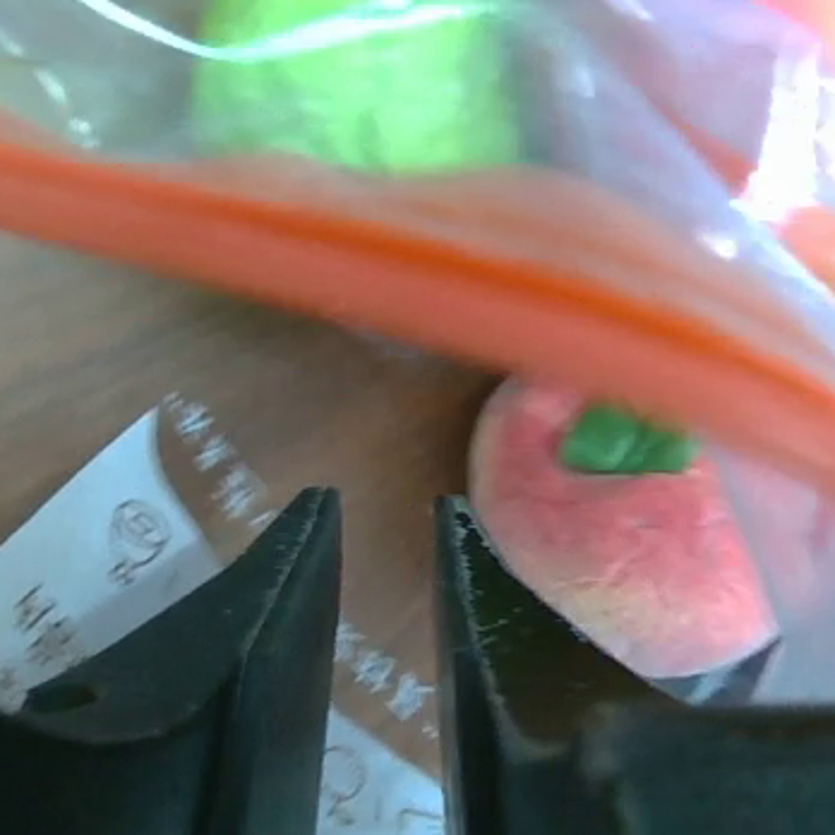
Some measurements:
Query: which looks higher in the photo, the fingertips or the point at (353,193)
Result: The point at (353,193) is higher in the photo.
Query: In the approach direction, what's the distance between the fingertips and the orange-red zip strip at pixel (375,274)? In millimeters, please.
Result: It's 69 mm.
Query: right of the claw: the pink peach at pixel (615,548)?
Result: yes
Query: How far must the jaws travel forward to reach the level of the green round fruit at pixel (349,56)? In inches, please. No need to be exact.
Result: 3 in more.
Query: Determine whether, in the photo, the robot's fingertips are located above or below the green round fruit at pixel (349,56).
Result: In the photo, the robot's fingertips are below the green round fruit at pixel (349,56).
